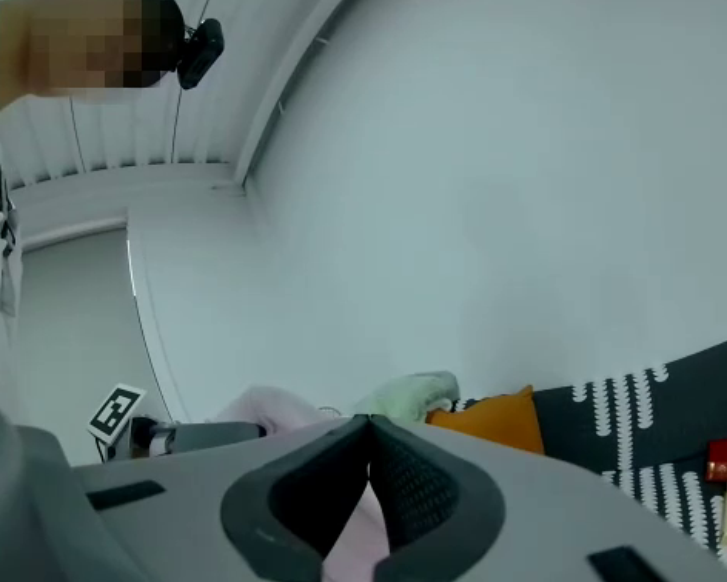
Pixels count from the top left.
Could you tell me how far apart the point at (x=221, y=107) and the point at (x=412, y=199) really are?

165.8 centimetres

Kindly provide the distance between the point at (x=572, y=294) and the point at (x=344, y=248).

103.6 centimetres

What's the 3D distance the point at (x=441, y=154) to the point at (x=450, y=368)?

86.5 centimetres

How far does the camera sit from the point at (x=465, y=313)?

84.3 centimetres

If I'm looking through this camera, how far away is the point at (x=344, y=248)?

125.1 centimetres

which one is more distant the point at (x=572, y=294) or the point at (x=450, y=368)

the point at (x=450, y=368)

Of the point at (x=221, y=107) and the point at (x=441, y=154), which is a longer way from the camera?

the point at (x=221, y=107)

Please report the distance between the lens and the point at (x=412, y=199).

92.3 centimetres

